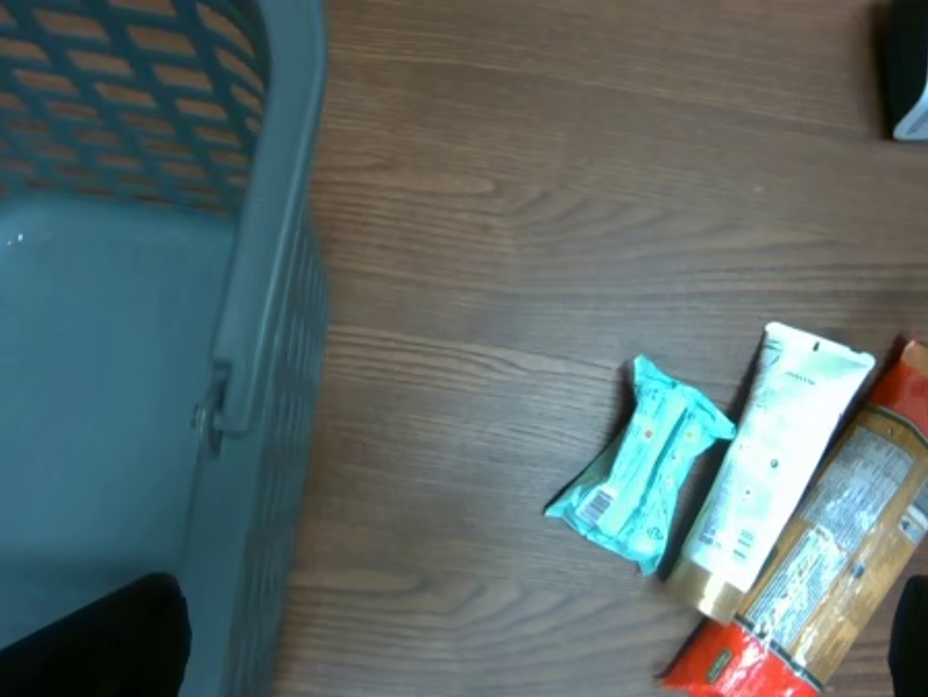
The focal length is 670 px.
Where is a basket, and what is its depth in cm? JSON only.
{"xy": [98, 276], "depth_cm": 45.1}
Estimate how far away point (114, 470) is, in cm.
43.6
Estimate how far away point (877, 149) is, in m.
0.528
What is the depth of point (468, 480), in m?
0.463
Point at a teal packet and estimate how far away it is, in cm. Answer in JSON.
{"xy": [616, 503], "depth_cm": 44.3}
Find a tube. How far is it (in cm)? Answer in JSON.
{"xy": [813, 371], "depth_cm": 46.3}
